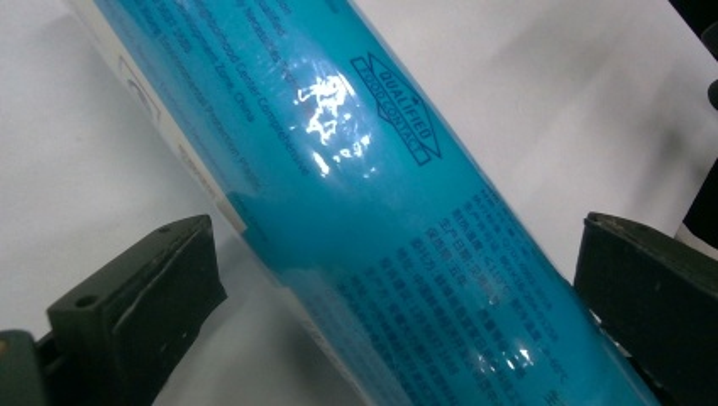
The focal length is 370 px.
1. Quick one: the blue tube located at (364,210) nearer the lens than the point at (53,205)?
Yes
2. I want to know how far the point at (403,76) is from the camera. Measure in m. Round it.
Estimated at 0.08 m.
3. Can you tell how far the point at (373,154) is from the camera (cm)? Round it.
I'd say 7 cm.
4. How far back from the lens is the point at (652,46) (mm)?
Roughly 242 mm.
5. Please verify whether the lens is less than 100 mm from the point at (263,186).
Yes
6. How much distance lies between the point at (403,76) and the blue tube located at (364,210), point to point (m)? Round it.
Somewhere around 0.03 m.
